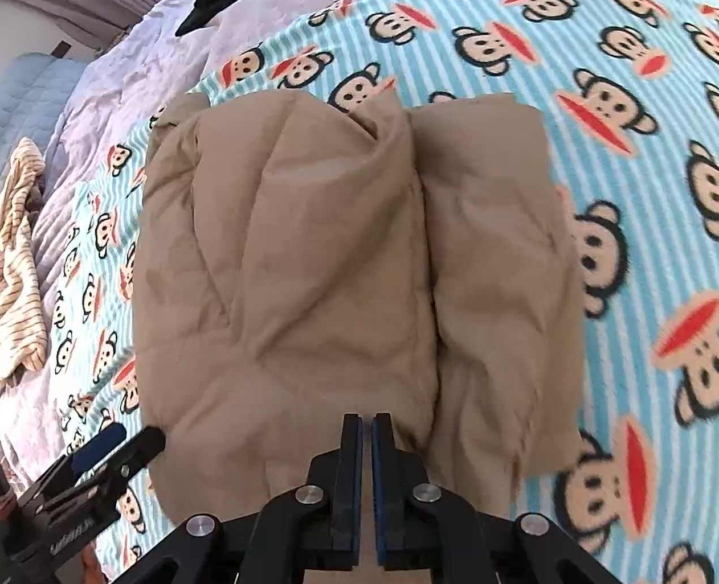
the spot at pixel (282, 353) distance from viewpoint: 146 mm
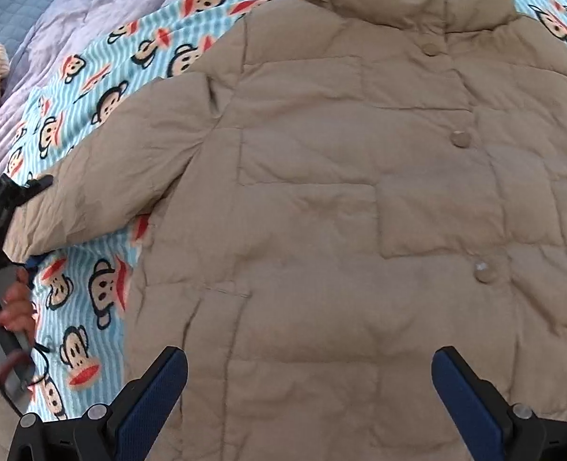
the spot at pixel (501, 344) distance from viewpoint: 126 mm
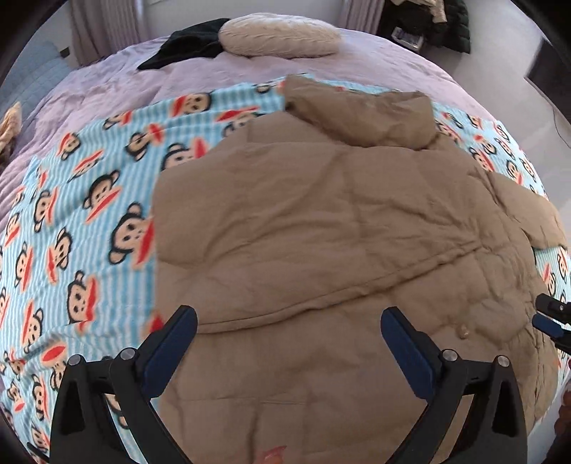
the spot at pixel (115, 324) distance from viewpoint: 160 mm
